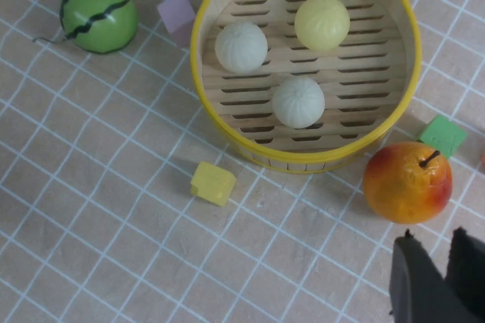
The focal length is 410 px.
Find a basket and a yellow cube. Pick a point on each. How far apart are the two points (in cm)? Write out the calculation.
Basket: at (364, 73), depth ≈ 41.5 cm
Yellow cube: at (212, 180), depth ≈ 40.2 cm
Gap across the image ≈ 18.7 cm
Depth gap = 41.5 - 40.2 = 1.3 cm
Distance = sqrt(gap across the image^2 + depth gap^2) = sqrt(18.7^2 + 1.3^2) = 18.7 cm
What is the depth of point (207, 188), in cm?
40.2
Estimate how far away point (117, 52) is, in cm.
47.2
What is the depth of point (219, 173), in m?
0.40
